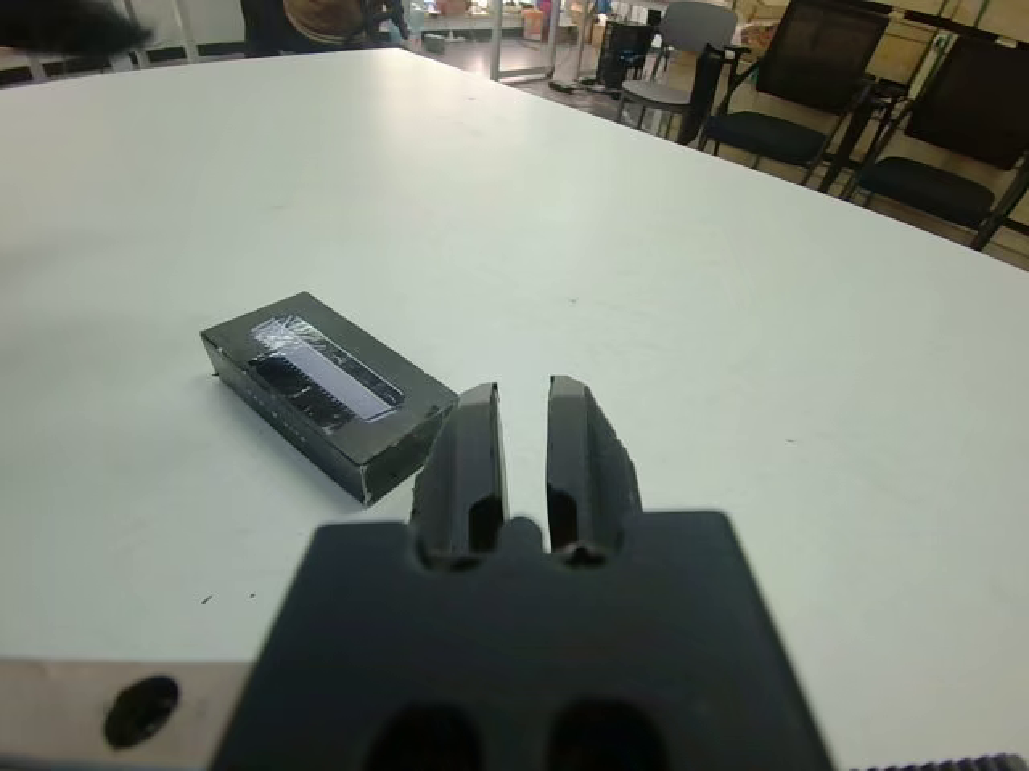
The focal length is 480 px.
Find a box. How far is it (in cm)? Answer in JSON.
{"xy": [341, 394], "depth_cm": 20.4}
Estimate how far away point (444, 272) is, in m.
0.326
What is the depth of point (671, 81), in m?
2.331
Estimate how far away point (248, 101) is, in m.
0.546
